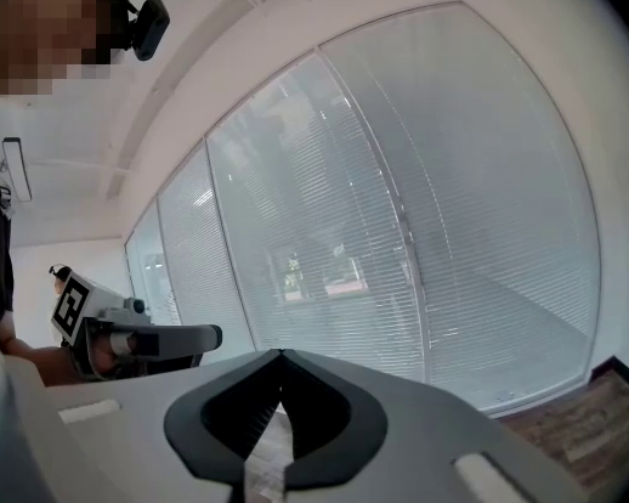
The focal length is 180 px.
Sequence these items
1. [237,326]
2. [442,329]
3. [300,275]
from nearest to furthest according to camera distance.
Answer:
[442,329]
[300,275]
[237,326]

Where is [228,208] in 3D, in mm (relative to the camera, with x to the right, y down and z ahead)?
(-574, -301, 1150)

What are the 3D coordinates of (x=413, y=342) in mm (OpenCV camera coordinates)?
(480, 417, 780)

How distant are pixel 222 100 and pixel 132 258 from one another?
2.623m

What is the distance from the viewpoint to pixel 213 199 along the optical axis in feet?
3.947

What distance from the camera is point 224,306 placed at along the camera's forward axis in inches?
48.40

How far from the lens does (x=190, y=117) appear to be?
1293 mm

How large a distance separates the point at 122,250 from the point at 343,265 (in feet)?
12.301

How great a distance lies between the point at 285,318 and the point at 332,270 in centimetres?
40.9

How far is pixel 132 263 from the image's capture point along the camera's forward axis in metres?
2.048

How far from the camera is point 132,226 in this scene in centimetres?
194.2

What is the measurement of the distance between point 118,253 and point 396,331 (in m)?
4.062

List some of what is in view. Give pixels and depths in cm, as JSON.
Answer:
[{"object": "blinds", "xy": [448, 230], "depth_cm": 71.8}]

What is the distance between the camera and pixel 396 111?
75.2 centimetres

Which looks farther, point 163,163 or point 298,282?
point 163,163

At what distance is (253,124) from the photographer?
105.0 centimetres

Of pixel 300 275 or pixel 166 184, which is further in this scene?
pixel 166 184

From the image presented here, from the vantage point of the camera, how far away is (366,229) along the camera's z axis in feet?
2.837
